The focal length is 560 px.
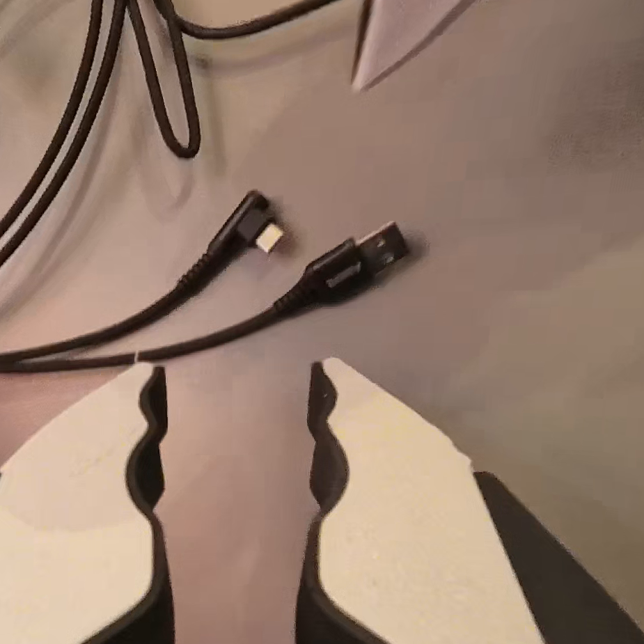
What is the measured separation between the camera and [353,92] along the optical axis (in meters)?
0.198

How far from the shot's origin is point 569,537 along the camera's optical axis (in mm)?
157

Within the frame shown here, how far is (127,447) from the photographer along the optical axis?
0.091m

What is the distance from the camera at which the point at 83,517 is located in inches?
2.96

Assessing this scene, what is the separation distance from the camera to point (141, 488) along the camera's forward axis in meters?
0.091

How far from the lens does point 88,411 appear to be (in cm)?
10.0

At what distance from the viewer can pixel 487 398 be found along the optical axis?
169mm

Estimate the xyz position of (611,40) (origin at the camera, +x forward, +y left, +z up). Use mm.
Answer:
(187, -78, 75)

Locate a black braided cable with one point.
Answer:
(3, 121)

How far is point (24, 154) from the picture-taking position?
21.9 centimetres
